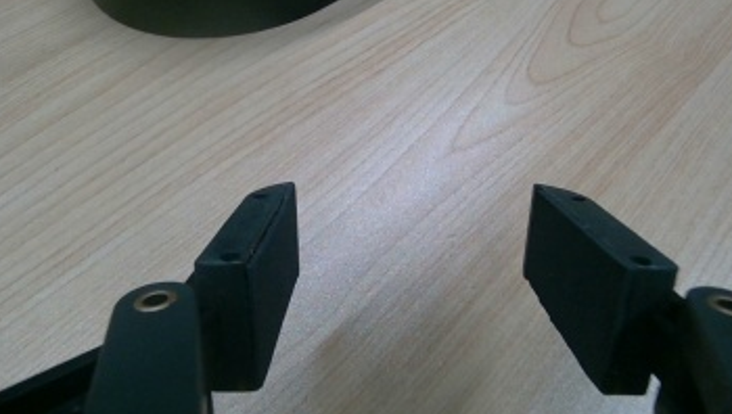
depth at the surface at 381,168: 6.0 in
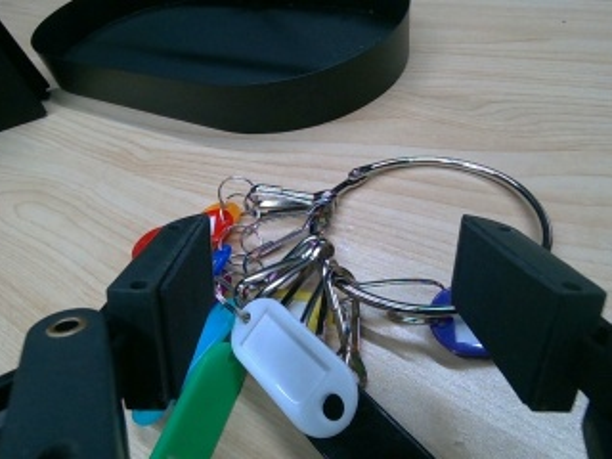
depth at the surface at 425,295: 5.7 in
